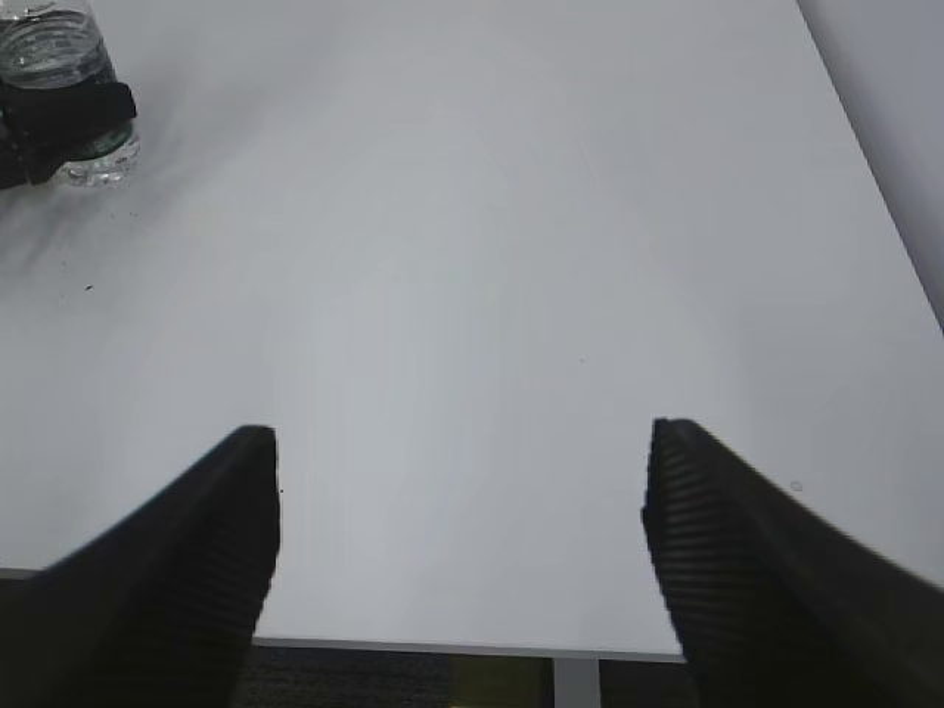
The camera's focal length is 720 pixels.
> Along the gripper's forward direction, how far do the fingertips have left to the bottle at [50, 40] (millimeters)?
333 millimeters
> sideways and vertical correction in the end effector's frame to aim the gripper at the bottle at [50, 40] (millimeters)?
221 millimeters to the left, then 51 millimeters up
